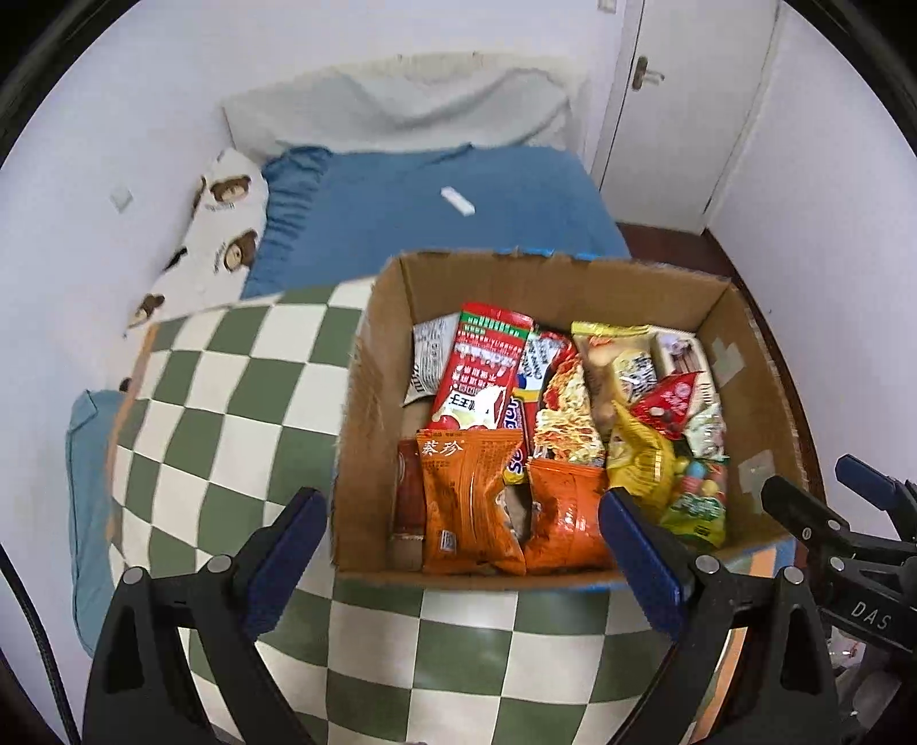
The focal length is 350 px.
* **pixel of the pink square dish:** can't see any pink square dish
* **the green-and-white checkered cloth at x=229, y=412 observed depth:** 31.3 cm
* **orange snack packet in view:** yep
